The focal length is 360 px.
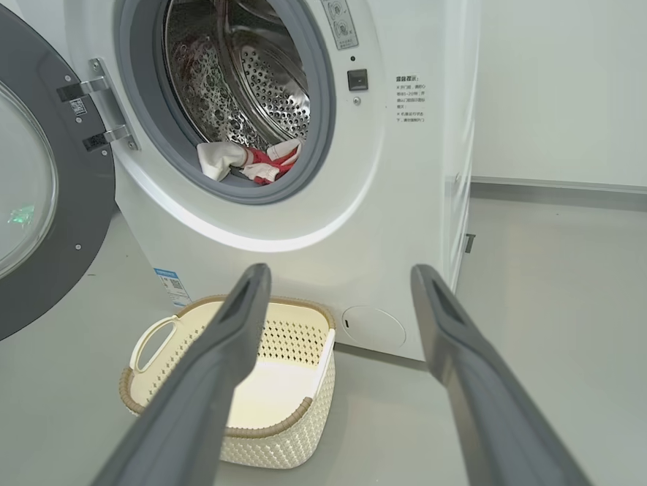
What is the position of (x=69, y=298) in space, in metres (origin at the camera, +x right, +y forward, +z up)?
(-0.641, 0.904, -0.141)

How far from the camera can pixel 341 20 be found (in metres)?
0.336

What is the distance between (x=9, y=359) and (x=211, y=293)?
0.491 meters

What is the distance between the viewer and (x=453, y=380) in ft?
0.243

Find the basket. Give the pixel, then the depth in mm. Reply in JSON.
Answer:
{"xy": [289, 440], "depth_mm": 421}

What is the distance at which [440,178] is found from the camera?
1.233 ft

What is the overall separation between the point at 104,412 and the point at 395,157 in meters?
0.633

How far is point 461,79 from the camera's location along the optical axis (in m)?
0.393

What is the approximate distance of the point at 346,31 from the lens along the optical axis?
34.2 cm

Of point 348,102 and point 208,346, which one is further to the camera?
point 348,102

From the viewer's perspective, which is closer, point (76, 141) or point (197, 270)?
point (76, 141)

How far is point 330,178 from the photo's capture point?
449 mm

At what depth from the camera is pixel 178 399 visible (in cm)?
6.1

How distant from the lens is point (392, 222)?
431 millimetres

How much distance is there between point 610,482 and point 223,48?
843 millimetres

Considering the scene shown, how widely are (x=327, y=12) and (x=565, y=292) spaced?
64.8 cm

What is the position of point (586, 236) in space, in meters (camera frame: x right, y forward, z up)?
(0.593, 0.803, 0.016)

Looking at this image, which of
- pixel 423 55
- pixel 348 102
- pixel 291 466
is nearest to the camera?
pixel 423 55
